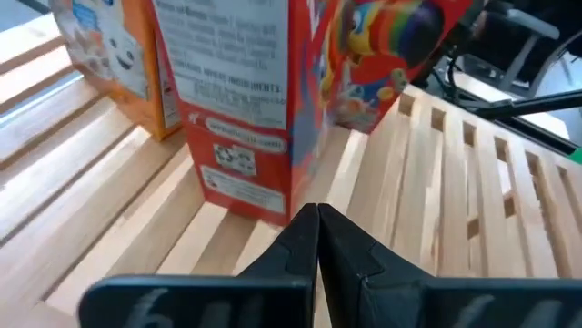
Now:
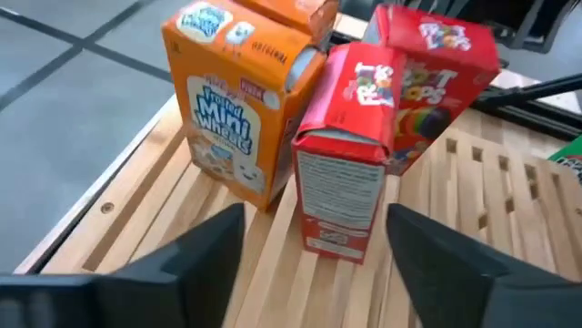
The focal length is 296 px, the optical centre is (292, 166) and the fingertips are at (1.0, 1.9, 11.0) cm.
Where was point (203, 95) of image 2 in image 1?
out of view
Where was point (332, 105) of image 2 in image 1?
out of view
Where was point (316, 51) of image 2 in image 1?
out of view
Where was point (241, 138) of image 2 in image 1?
out of view
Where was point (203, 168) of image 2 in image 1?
[82, 69]
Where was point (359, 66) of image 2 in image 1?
out of view
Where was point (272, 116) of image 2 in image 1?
out of view
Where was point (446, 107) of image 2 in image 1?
[437, 4]
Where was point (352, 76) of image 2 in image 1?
out of view
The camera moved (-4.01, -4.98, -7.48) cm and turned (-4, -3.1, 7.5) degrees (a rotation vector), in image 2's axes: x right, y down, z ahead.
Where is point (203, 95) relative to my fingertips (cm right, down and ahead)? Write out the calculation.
In image 1: out of view, so can't triangulate
Estimated depth ≈ 16.5 cm
Right of the camera = (x - centre x) · depth / focal length = (203 - 292) · 16.5 / 296 = -5.0 cm
Down from the camera = (y - centre y) · depth / focal length = (95 - 166) · 16.5 / 296 = -4.0 cm
From the fingertips = (right, down, depth) - fingertips = (-5.0, -4.0, 16.5) - (1.0, 1.9, 11.0) = (-6.0, -5.9, 5.5) cm
Between the fingers? no
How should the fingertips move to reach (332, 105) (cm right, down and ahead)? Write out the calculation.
In image 1: out of view, so can't triangulate
Estimated depth ≈ 12.7 cm
Right of the camera = (x - centre x) · depth / focal length = (332 - 292) · 12.7 / 296 = 1.7 cm
Down from the camera = (y - centre y) · depth / focal length = (105 - 166) · 12.7 / 296 = -2.6 cm
From the fingertips = (right, down, depth) - fingertips = (1.7, -2.6, 12.7) - (1.0, 1.9, 11.0) = (0.7, -4.5, 1.7) cm
Between the fingers? no
